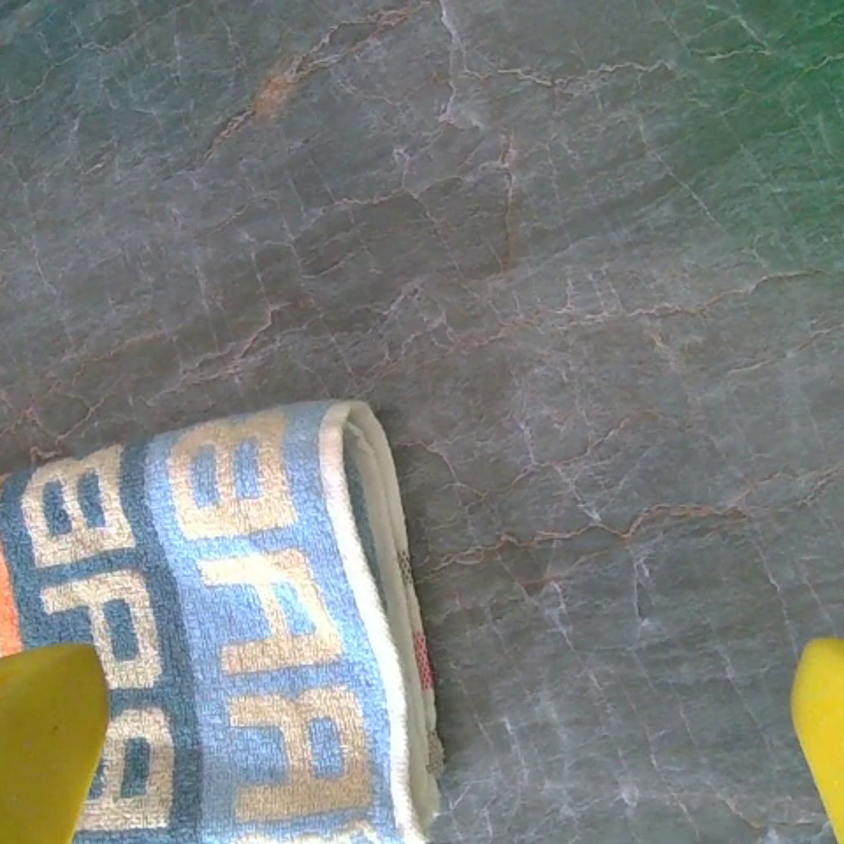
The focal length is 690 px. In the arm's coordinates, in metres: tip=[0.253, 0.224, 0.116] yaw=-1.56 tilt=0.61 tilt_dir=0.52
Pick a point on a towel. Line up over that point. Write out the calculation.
Towel: at (225, 554)
Where the gripper would land: (568, 569)
Offset right in the image: about -0.091 m
Offset up in the image: about 0.004 m
Image right, in the arm's axes = (cos(yaw), sin(yaw)) = (cos(-1.56), sin(-1.56)) = (0.011, -1.000)
Image up, in the arm's axes = (-sin(yaw), cos(yaw)) = (1.000, 0.011)
Move = offset right * image right + offset up * image up = -0.091 * (0.011, -1.000) + 0.004 * (1.000, 0.011) = (0.003, 0.091) m
New position = tip + move = (0.253, 0.224) + (0.003, 0.091) = (0.256, 0.315) m
Distance to move = sqrt(0.003^2 + 0.091^2) = 0.091 m
Lined up to begin with (within 0.02 m)? 0.091 >= 0.02, so no
